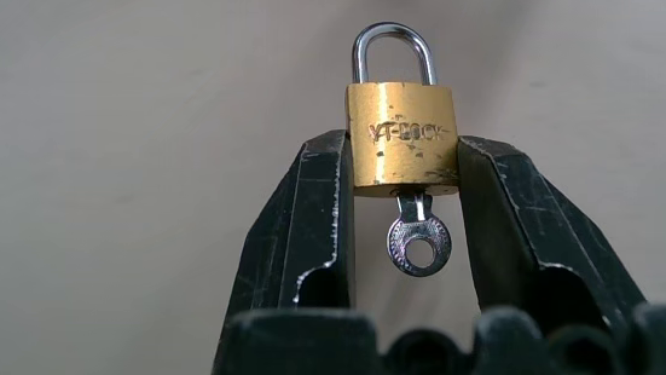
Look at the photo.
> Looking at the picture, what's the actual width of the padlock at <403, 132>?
23 mm
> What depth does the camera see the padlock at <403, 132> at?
101 mm
